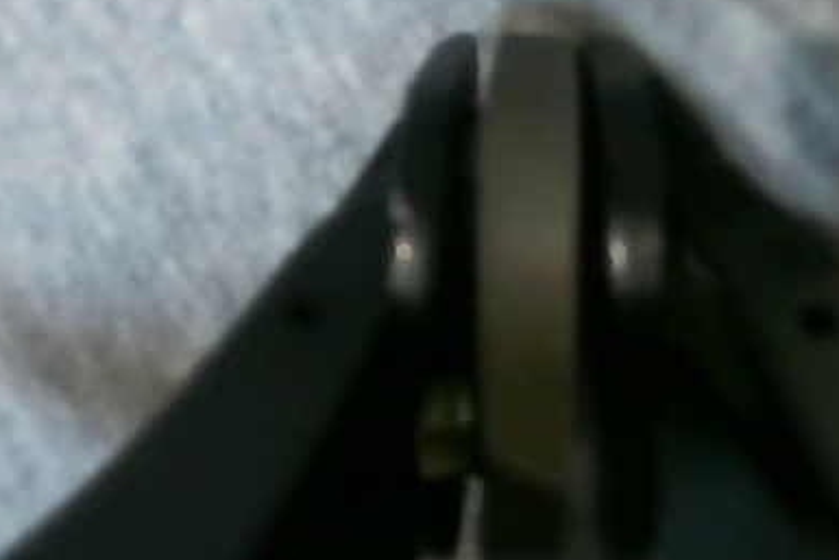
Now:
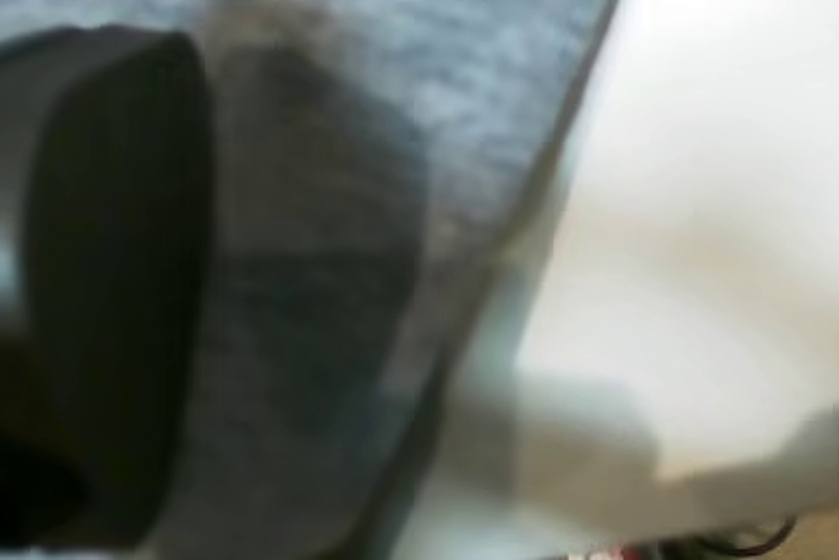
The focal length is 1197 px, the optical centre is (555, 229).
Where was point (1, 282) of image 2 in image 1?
moved
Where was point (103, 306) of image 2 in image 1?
on the gripper
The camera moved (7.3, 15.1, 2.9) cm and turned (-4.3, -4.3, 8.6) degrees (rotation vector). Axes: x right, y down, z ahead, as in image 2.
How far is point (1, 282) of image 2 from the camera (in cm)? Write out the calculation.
Match in image 1: it moved, so can't triangulate
Depth by eye ~ 7.2 cm
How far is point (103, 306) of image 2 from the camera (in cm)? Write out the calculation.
Match in image 1: it moves with the camera, so can't triangulate
Depth by eye ~ 8.4 cm
